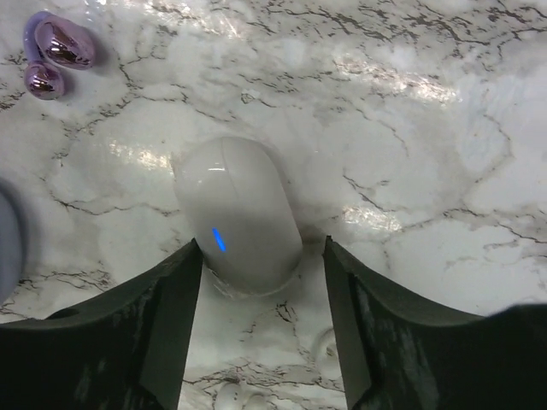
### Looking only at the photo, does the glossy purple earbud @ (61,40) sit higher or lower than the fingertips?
higher

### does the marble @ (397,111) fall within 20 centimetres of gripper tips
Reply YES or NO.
YES

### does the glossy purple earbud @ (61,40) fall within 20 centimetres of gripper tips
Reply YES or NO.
YES

